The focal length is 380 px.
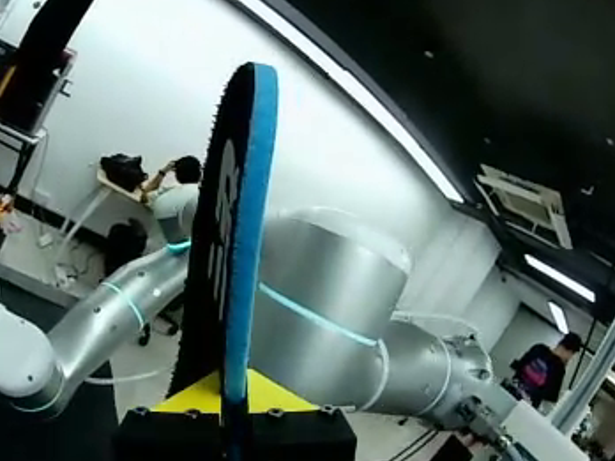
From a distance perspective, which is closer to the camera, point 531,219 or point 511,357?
point 531,219

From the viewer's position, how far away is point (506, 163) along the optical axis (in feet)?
12.077

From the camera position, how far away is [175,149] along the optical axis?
2894mm

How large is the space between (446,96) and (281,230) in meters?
3.859

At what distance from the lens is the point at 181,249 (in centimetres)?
61.1

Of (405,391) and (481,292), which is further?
(481,292)

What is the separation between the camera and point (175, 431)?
0.233 ft

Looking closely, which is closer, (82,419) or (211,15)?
(82,419)

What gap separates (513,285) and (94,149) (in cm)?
658.9

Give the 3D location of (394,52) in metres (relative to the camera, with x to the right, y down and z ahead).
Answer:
(0.882, -1.650, 3.170)

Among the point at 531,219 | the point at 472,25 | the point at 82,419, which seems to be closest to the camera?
the point at 82,419

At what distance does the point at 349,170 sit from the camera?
380.5 centimetres

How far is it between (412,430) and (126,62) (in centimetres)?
451.4

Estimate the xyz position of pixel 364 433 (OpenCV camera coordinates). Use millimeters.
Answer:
(571, 1755, 2906)

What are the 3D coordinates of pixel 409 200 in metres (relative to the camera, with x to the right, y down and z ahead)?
(1.230, -0.354, 4.372)

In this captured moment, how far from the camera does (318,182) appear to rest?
3682 millimetres

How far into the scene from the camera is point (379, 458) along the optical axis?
2.626 meters

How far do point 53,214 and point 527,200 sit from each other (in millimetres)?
4297

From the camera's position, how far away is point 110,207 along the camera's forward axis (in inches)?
107.48

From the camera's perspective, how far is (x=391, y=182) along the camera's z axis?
415.0cm

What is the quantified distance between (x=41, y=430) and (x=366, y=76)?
341.0 cm

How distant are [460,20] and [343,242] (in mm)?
2985

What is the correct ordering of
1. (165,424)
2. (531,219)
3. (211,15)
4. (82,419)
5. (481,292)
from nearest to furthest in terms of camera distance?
(165,424) < (82,419) < (211,15) < (531,219) < (481,292)
